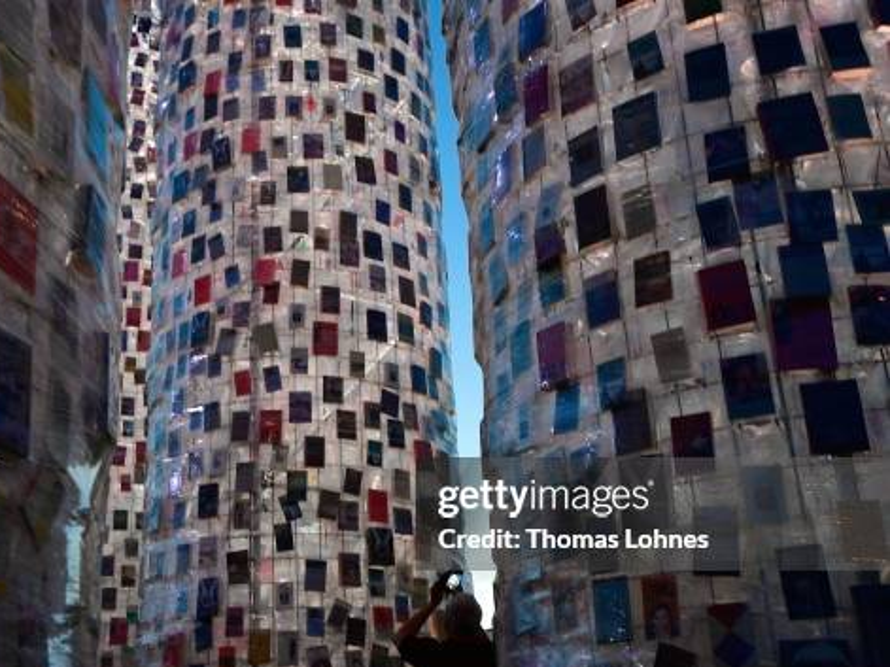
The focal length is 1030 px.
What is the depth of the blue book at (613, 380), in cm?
657.0
